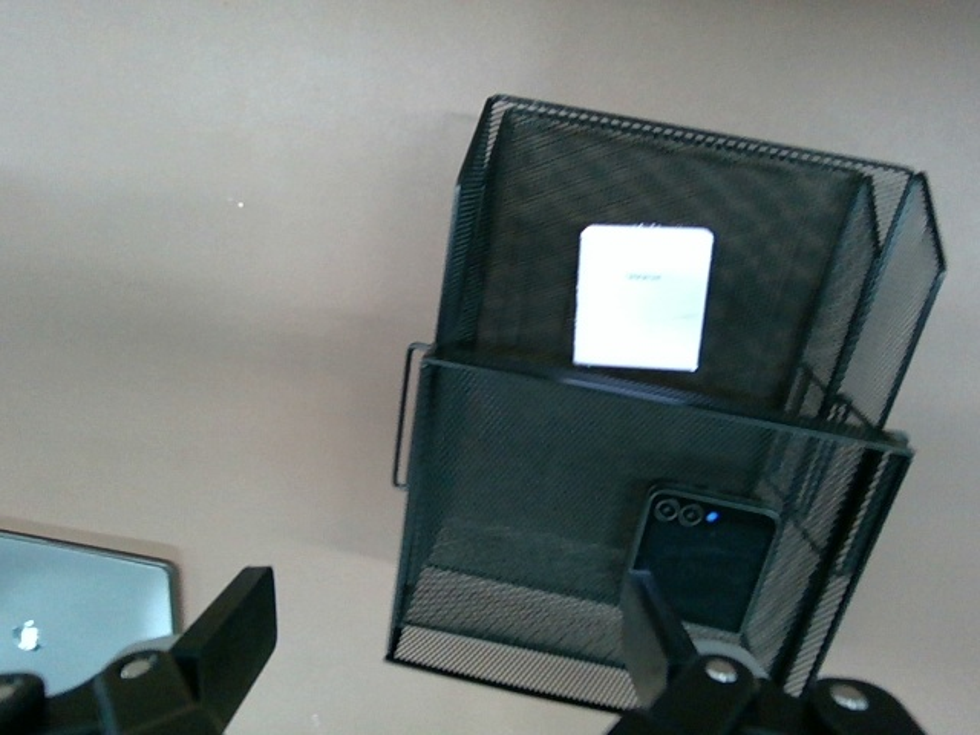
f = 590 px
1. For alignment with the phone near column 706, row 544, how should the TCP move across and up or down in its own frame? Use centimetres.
Right by 13.1 cm, then down by 5.7 cm.
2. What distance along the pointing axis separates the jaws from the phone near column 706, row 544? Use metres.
0.159 m.
